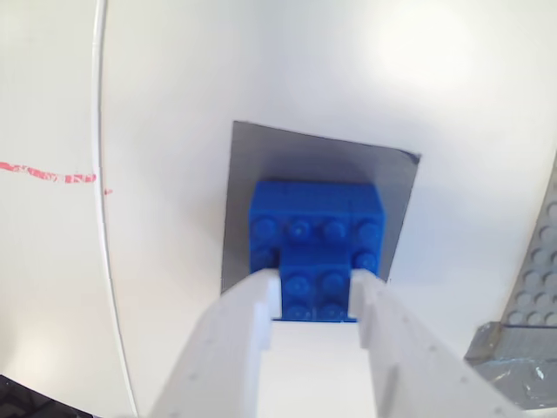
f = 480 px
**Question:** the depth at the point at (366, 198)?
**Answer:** approx. 123 mm

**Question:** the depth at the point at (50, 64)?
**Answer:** approx. 123 mm

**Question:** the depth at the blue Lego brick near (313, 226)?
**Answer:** approx. 115 mm

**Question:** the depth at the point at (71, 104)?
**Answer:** approx. 128 mm

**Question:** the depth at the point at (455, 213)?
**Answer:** approx. 132 mm

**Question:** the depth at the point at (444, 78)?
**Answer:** approx. 117 mm

